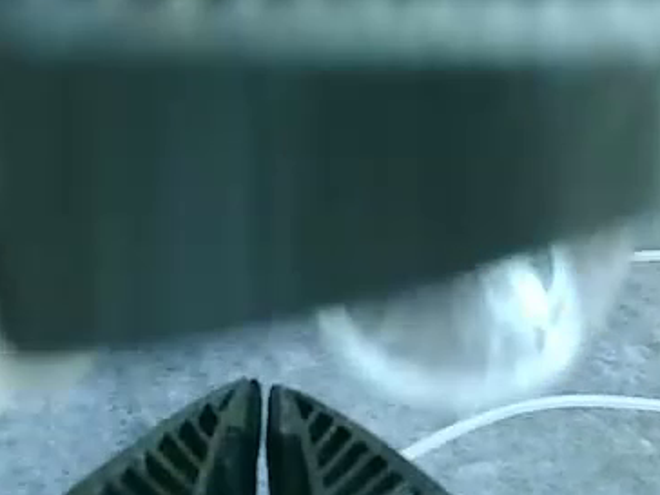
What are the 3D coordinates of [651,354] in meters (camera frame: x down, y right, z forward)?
(0.031, 0.092, 0.235)

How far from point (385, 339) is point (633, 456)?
0.071m

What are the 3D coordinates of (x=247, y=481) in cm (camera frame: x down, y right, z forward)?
(3.4, -1.2, 11.8)

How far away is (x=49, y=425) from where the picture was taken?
20.4 cm

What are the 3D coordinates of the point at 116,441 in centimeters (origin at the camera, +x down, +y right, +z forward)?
(4.8, -5.3, 20.3)

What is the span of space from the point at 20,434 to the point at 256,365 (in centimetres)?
6.1

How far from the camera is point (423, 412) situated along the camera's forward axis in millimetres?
216

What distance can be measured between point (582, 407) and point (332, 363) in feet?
0.225

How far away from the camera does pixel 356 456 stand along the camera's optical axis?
0.109m

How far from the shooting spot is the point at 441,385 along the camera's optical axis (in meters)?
0.222

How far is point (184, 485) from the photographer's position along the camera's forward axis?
0.103 metres

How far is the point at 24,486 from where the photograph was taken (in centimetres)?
19.5

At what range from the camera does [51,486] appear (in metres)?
0.195

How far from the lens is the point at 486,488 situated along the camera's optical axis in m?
0.206

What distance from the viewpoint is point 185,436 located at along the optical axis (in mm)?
116
